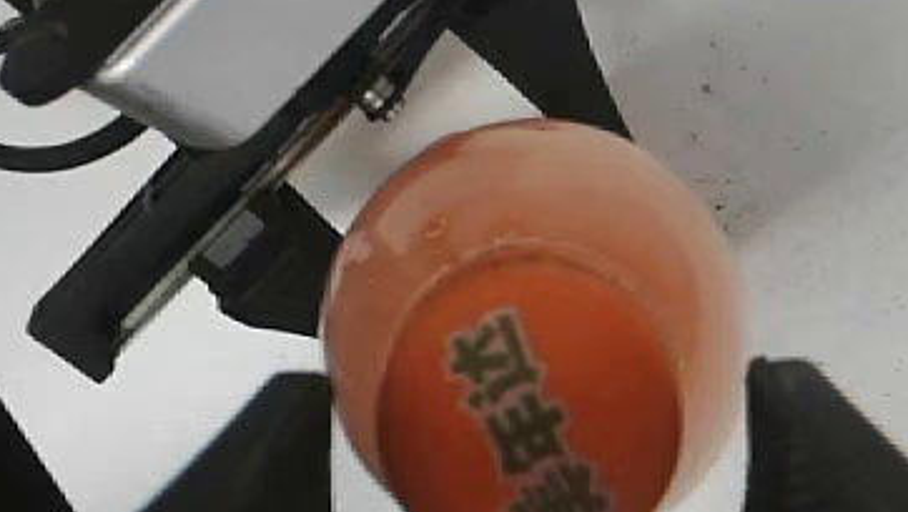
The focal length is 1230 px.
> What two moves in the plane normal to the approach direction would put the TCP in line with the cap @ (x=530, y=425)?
Left: 0.001 m, up: 0.007 m.
